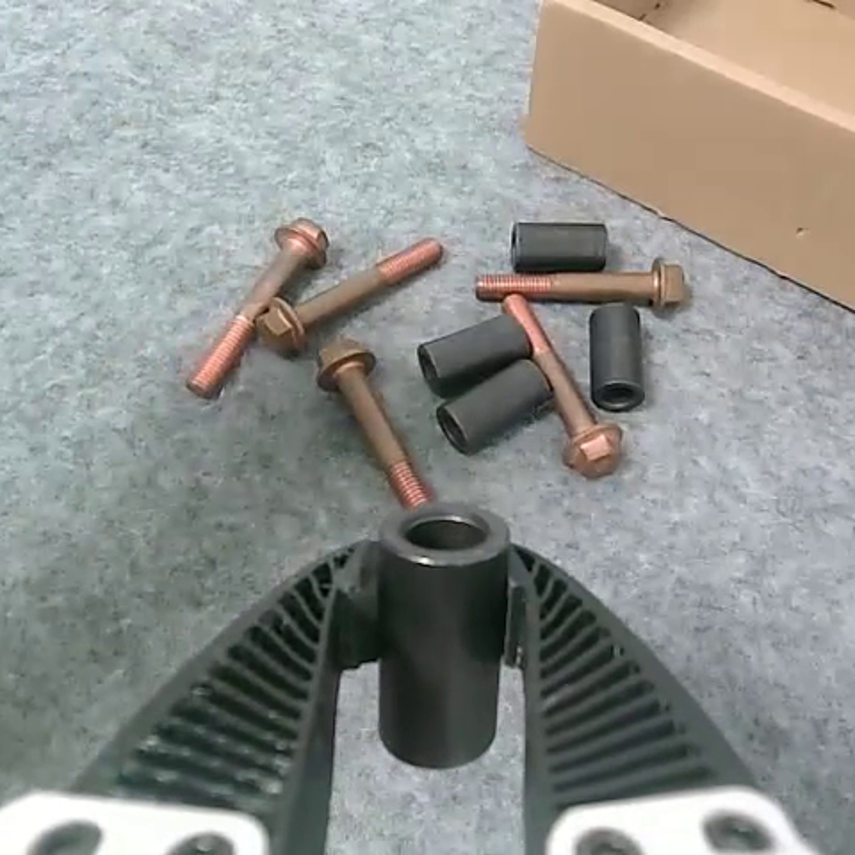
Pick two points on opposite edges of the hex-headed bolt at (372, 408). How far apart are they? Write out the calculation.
Actual span ~ 5.9 cm
Edges: (328, 344), (431, 493)
Span in the image = sqrt((431 - 328)**2 + (493 - 344)**2) = 181 px
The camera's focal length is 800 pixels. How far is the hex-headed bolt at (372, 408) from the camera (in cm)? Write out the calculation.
Depth = focal length * actual span / span in the image = 800 * 5.9 / 181 = 26.1 cm
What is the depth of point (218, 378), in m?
0.267
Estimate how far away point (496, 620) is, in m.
0.123
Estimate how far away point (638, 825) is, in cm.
7.4
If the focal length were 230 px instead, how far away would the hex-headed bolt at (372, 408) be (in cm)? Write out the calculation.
Depth = focal length * actual span / span in the image = 230 * 5.9 / 181 = 7.5 cm
